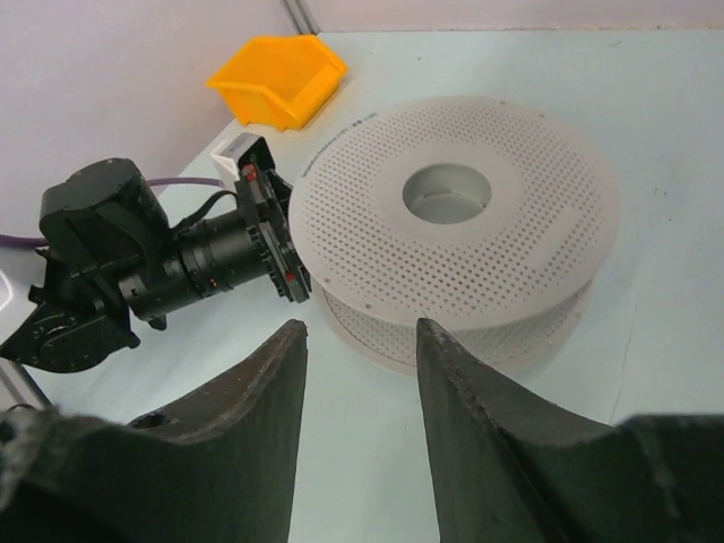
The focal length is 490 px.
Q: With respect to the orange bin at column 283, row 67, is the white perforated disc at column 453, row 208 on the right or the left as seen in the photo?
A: Right
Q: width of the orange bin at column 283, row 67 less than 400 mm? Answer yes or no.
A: Yes
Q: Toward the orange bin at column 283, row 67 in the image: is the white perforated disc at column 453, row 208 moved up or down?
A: Up
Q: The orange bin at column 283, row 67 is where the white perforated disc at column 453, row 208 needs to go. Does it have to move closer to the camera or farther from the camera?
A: Farther
